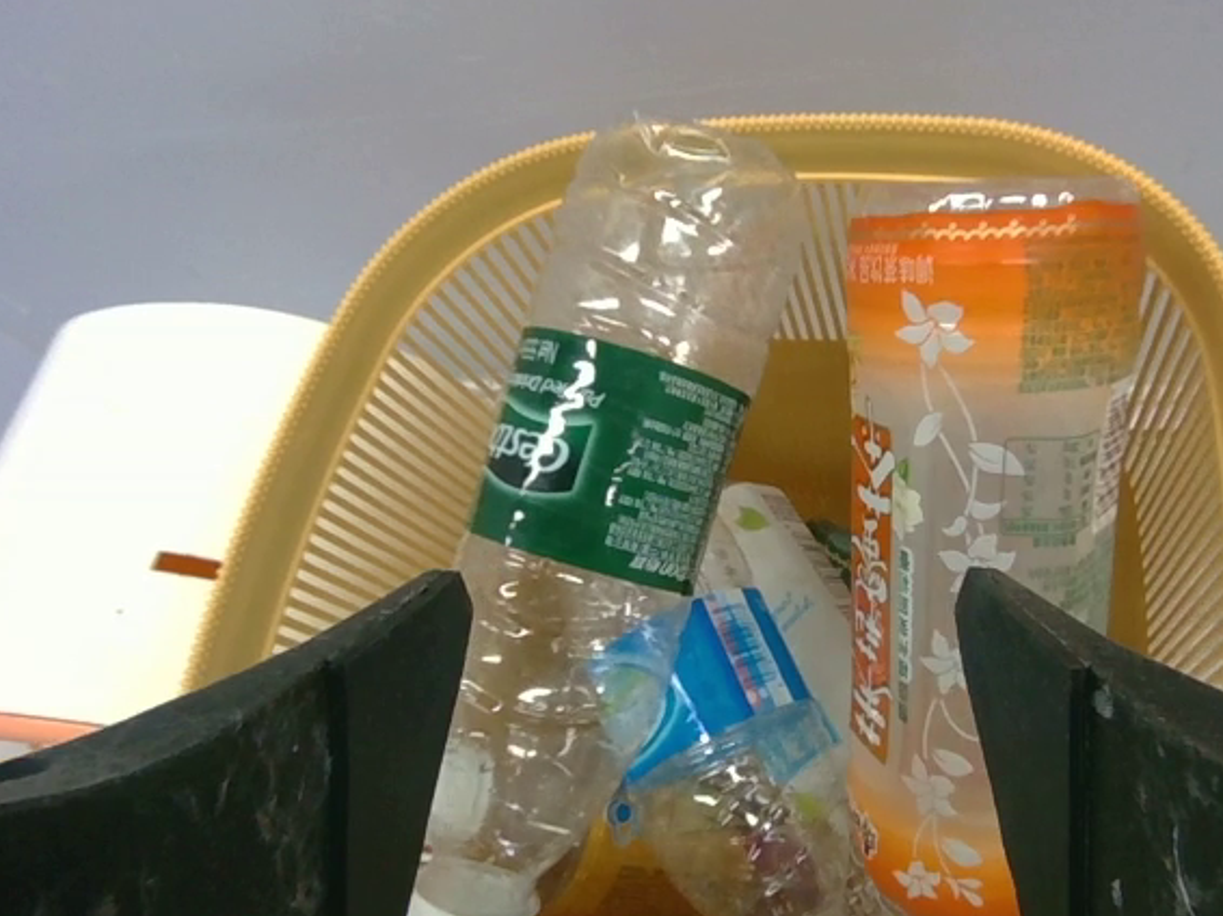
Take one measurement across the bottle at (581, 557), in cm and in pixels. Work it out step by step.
Real span ≈ 5.5 cm
Endpoints: (471, 526), (689, 588)
Span in pixels = √((689 − 471)² + (588 − 526)²) = 227 px
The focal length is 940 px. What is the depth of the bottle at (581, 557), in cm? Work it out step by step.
Depth = focal length × real span ÷ span in pixels = 940 × 5.5 ÷ 227 = 22.8 cm
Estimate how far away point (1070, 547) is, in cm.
19.8
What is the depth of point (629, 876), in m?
0.291
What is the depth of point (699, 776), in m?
0.266
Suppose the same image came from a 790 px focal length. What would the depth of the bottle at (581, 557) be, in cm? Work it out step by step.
Depth = focal length × real span ÷ span in pixels = 790 × 5.5 ÷ 227 = 19.1 cm
